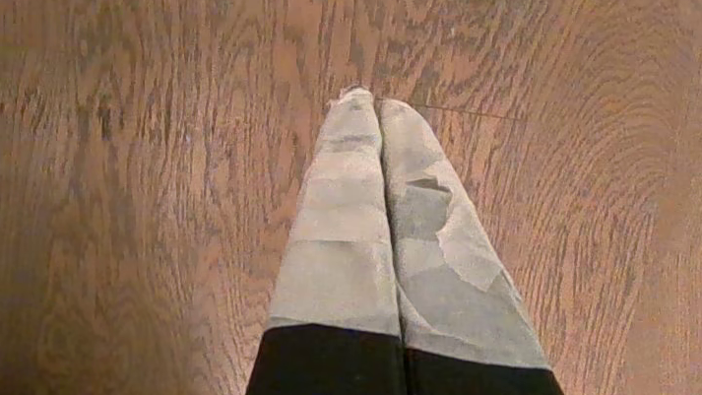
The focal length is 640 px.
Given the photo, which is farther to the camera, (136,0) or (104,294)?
(104,294)

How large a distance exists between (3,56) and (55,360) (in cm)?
26.1

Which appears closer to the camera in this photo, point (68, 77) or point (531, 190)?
point (68, 77)

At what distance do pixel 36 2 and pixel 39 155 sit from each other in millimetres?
123

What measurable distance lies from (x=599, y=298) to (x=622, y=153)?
0.130 m

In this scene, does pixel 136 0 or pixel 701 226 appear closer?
pixel 136 0

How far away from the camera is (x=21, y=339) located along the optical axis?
1.761 ft

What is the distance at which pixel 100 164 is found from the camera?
20.13 inches

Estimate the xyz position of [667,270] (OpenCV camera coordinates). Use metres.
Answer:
(0.275, 0.063, 0.576)

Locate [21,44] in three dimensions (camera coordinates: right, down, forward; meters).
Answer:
(-0.266, -0.123, 0.486)

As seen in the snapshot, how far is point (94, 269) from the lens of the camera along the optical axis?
0.529 metres

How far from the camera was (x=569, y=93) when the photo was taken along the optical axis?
1.751 ft

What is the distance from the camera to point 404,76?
20.39 inches

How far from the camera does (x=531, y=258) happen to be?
1.847ft

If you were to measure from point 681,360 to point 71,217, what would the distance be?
0.550m

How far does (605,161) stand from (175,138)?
36.1 cm

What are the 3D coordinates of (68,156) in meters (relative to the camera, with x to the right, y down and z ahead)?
(-0.233, -0.034, 0.508)

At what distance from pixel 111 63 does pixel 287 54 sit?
0.143 m

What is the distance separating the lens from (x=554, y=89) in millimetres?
532

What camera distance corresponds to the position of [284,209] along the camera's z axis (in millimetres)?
531

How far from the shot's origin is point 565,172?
0.548m
